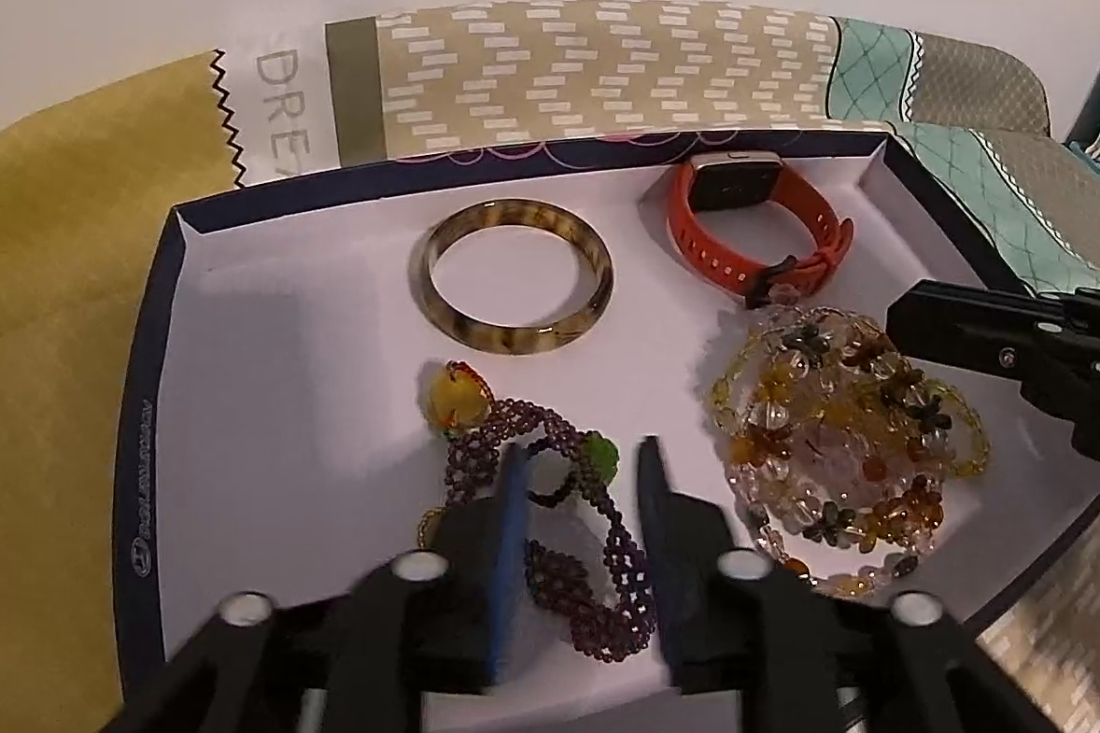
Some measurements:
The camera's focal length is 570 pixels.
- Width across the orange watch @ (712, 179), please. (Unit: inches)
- approximately 2.6 in
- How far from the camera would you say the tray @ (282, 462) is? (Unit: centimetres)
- approximately 13.5 cm
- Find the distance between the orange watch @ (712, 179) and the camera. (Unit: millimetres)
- approximately 206 mm
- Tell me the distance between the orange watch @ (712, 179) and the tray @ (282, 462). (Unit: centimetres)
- approximately 17.3 cm
